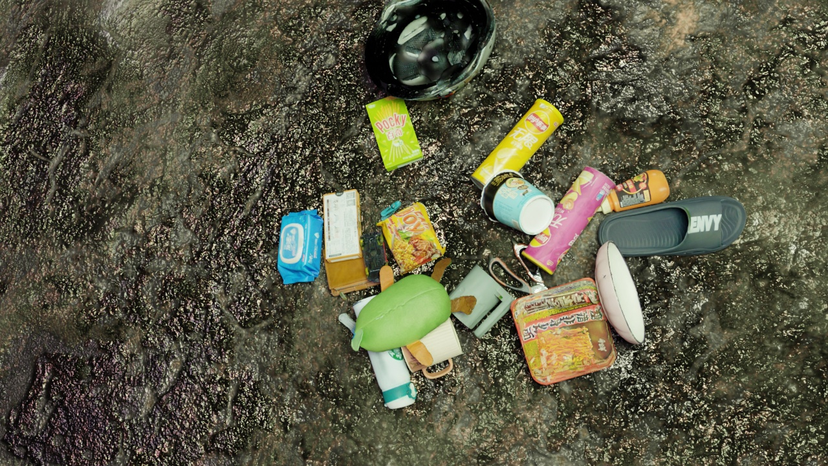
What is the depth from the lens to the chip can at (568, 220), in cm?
114.5
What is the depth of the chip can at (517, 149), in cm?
121.3
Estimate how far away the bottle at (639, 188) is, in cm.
116.7
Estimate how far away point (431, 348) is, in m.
1.14
